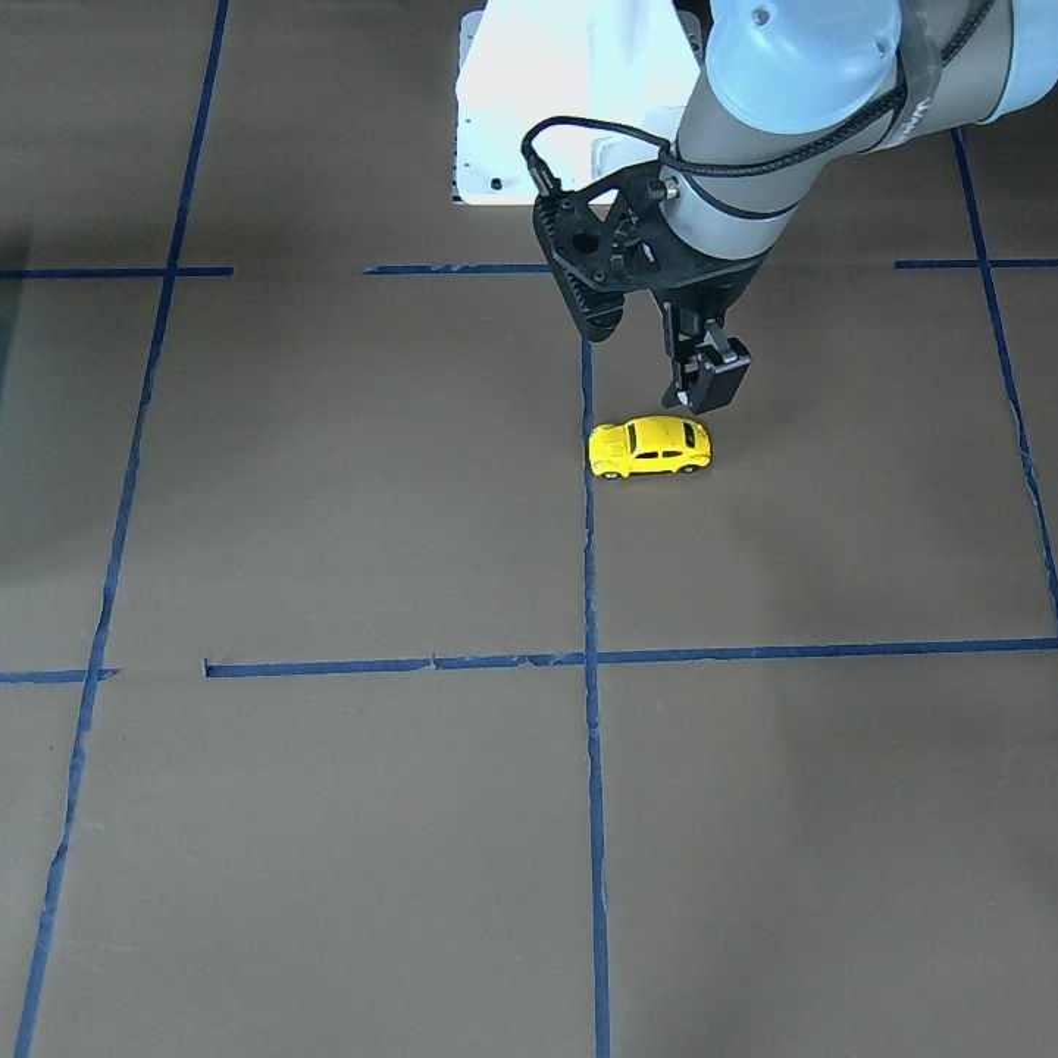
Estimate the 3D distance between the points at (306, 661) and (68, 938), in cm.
25.2
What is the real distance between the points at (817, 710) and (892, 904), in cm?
15.5
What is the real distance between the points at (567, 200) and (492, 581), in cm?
39.2
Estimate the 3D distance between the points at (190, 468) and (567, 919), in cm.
50.4
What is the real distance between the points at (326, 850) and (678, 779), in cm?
27.1
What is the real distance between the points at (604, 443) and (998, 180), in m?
0.529
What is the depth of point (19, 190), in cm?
100.9
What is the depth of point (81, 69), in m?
1.073
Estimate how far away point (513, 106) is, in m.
1.056
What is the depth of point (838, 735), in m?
0.814
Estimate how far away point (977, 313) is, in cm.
100.1
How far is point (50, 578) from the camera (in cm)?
84.6
